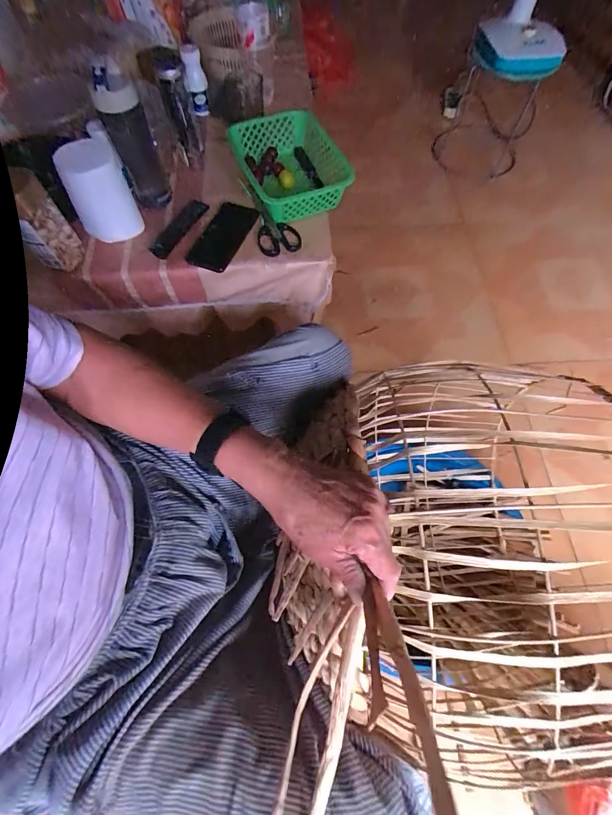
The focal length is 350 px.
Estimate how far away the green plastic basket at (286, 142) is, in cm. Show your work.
Edge pixels: (264, 115), (323, 214)
Real size: about 22.6 cm
Apparent size = sqrt((323 - 264)^2 + (214 - 115)^2) = 115 px
Distance from the camera = focal length * real size / apparent size = 350 * 22.6 / 115 = 68.8 cm
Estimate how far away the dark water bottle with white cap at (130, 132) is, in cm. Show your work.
Edge pixels: (97, 57), (165, 206)
Real size: about 27.9 cm
Apparent size = sqrt((165 - 97)^2 + (206 - 57)^2) = 164 px
Distance from the camera = focal length * real size / apparent size = 350 * 27.9 / 164 = 59.5 cm
